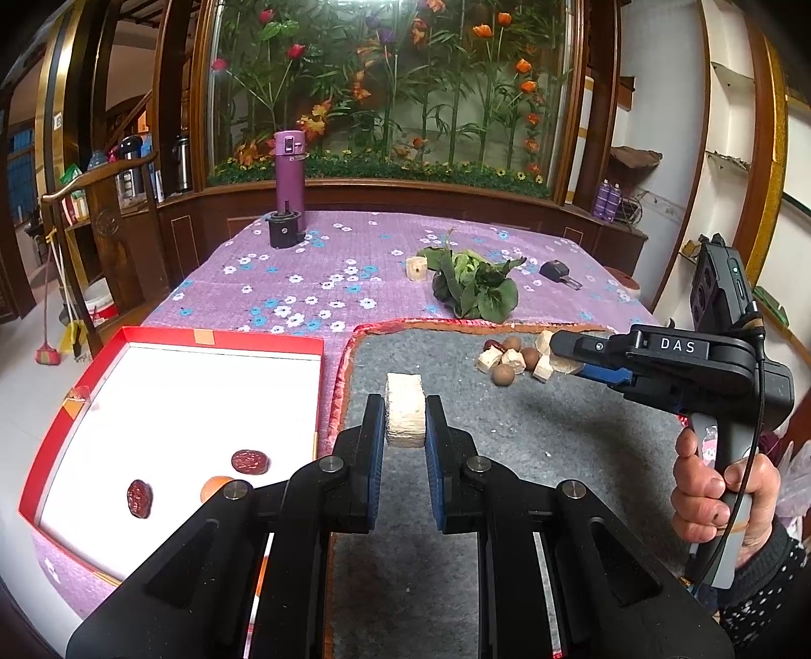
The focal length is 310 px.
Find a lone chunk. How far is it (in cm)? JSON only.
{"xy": [414, 268], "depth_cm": 47.5}
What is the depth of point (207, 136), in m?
1.06
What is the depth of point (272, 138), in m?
1.14
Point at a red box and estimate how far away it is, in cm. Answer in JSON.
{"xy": [223, 337], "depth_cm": 29.4}
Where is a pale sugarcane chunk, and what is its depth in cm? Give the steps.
Position in the image: (404, 416)
Edges: (386, 411), (425, 409)
Span in the image = √((425 - 386)² + (411 - 409)²) = 39 px
Physical span ≈ 1.4 cm
Depth = focal length × physical span / span in the image = 310 × 1.4 / 39 = 11.1 cm
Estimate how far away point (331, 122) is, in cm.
114.3
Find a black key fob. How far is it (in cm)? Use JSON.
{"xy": [558, 271], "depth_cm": 53.4}
